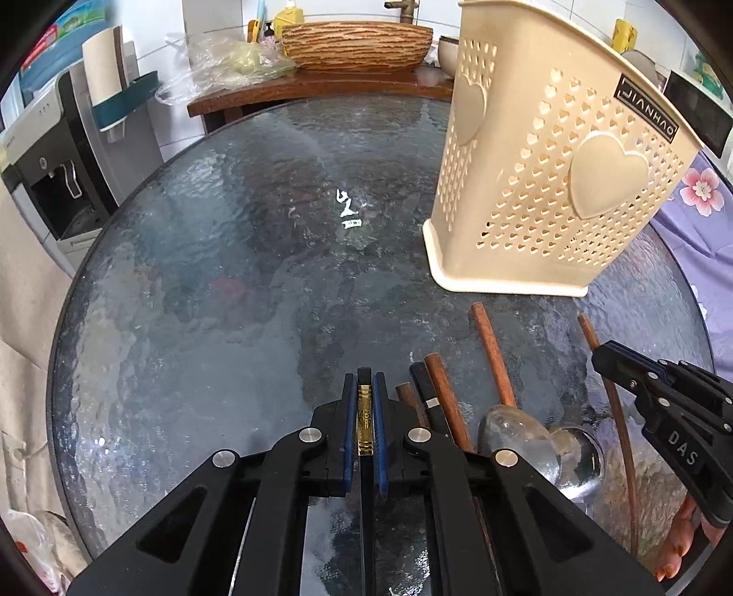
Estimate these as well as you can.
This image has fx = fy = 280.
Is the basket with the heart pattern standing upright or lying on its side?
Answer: The basket is standing upright.
Depth reading at the spot at (353, 520) in centimeters?
Answer: 10.0
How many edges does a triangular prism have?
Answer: Nine edges
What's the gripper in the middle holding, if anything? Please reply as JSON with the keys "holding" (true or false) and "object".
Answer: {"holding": true, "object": "thin black stick with a gold decorated section"}
Which is closest to the camera between the spot at (425, 488) and the spot at (169, 156)?
Answer: spot at (425, 488)
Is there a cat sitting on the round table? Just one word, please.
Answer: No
Is the spot at (442, 374) less than 10 cm out from the lens?
Answer: no
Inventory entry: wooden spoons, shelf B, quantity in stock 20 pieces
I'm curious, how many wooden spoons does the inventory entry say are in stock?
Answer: The entry lists 20 pieces in stock.
Depth of the cream utensil holder @ (545, 184) from the viewer in centimeters?
Answer: 9.6
